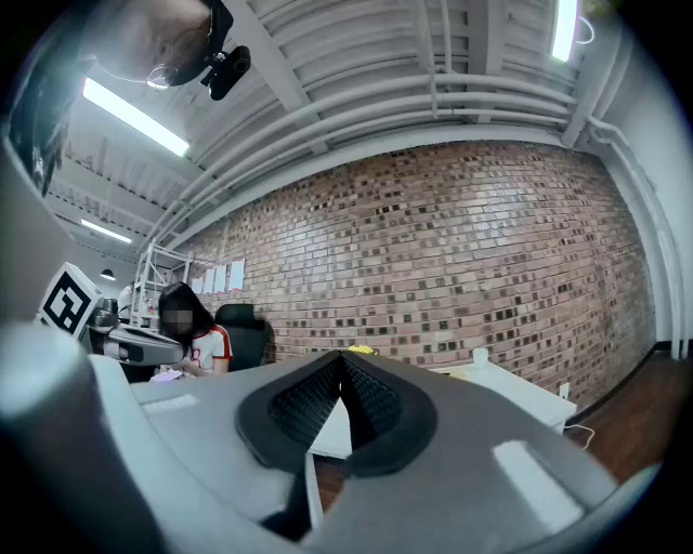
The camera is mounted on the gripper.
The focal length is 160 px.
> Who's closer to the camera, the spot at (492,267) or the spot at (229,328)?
spot at (492,267)
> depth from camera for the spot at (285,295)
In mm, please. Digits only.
1131
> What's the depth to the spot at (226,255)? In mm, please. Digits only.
1499
